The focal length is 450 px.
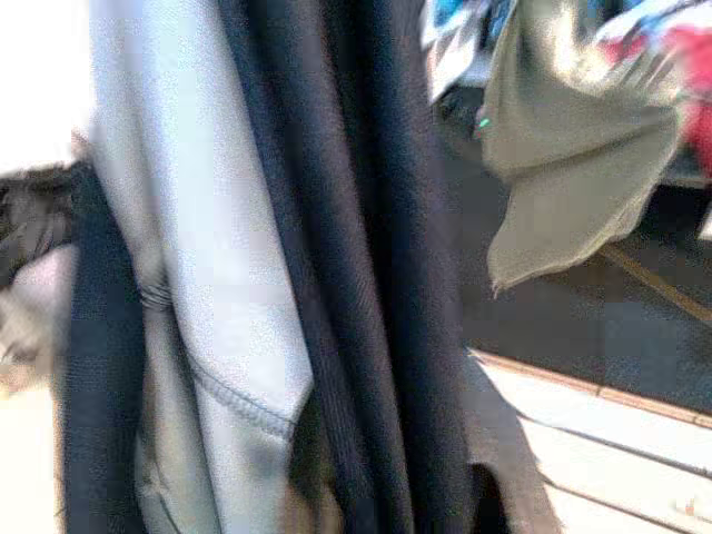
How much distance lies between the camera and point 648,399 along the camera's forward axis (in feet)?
3.33

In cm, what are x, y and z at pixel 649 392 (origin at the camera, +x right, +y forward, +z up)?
(66.9, 102.9, -30.2)

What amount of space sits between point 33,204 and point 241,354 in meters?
1.05

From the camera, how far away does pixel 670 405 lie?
1.00m

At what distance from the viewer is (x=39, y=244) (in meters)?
0.92

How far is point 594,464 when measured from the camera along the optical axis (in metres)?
0.92

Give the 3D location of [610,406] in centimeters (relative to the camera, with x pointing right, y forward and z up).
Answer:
(56.3, 100.0, -32.5)

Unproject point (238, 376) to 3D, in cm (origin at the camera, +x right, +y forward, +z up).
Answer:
(-2.7, 10.4, -2.7)

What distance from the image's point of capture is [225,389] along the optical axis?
10.6 centimetres

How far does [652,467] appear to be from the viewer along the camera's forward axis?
0.91m

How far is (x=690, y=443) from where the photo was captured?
0.94 m

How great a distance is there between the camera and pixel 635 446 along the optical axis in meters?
0.93

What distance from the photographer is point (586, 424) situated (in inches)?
38.07
